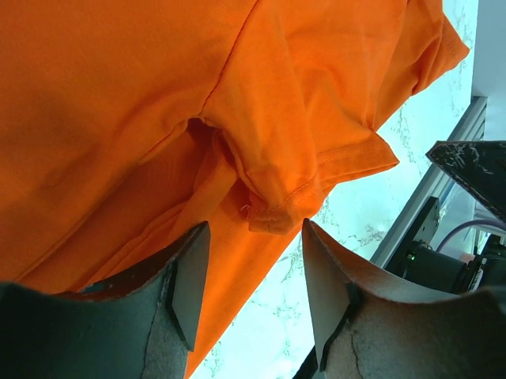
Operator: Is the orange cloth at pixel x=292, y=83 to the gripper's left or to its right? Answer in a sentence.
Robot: It's right for the orange cloth.
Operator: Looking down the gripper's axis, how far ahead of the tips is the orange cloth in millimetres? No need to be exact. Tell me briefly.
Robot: Close to 43 mm.
